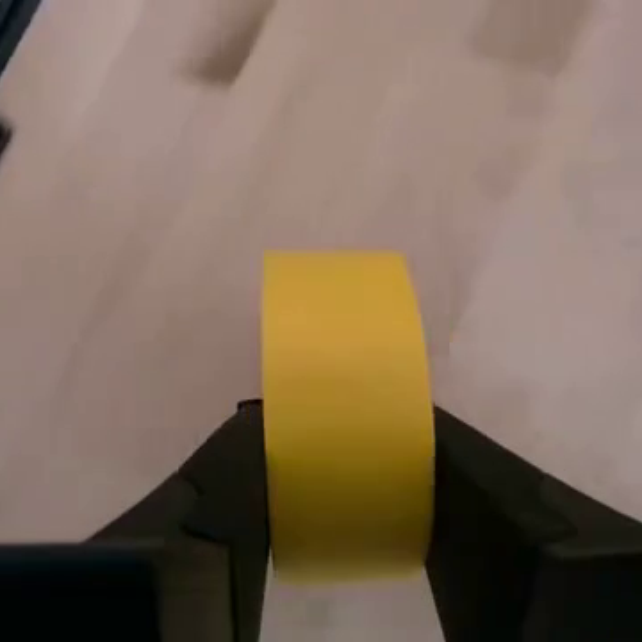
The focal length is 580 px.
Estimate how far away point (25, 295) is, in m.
0.189
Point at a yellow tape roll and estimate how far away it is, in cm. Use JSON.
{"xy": [346, 407], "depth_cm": 8.5}
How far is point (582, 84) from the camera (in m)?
0.160
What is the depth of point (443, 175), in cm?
16.4
